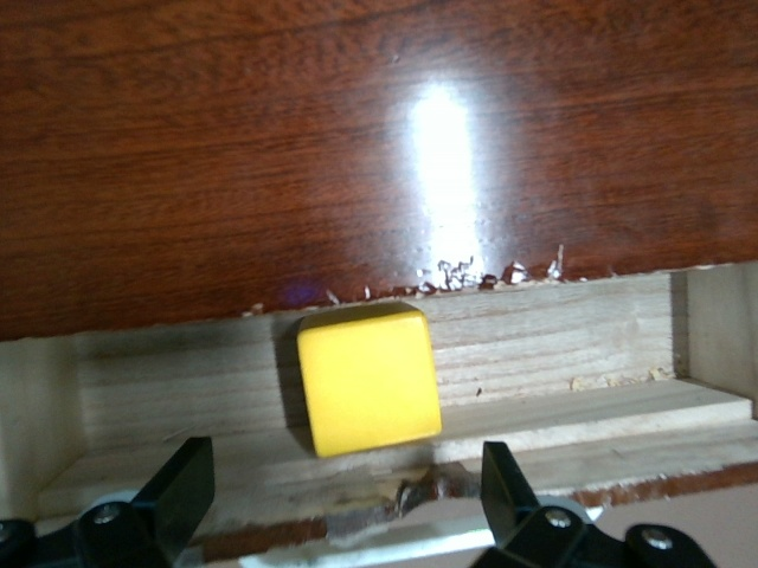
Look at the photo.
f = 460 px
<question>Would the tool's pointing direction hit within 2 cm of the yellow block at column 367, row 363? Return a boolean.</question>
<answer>false</answer>
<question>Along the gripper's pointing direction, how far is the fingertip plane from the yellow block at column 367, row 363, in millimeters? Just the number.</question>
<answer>10</answer>
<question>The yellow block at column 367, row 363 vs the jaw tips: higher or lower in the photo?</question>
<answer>higher</answer>
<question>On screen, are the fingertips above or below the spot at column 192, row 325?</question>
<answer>below</answer>
